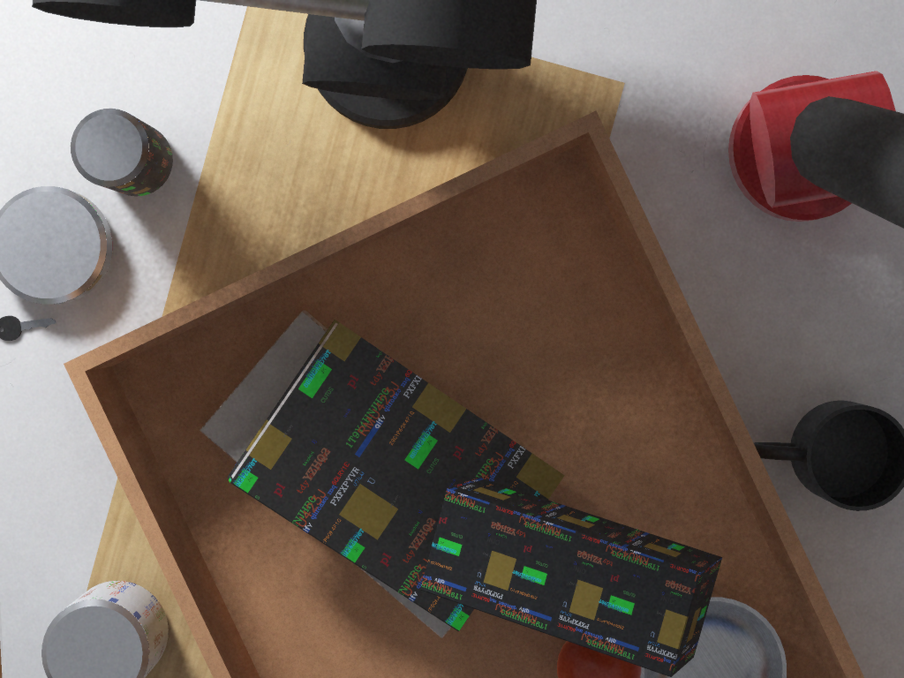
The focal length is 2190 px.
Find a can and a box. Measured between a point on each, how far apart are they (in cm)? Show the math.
Can: pixel (121, 153), depth ≈ 146.9 cm
Box: pixel (571, 575), depth ≈ 144.0 cm
Offset in the image plane ≈ 41.1 cm
Depth offset = 146.9 − 144.0 = 2.9 cm
Straight-line distance = √(offset in the image plane² + depth offset²) = √(41.1² + 2.9²) = 41.2 cm
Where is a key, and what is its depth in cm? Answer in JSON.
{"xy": [18, 327], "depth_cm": 160.2}
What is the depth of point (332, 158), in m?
1.603
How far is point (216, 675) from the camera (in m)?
1.488
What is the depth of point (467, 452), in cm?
153.4
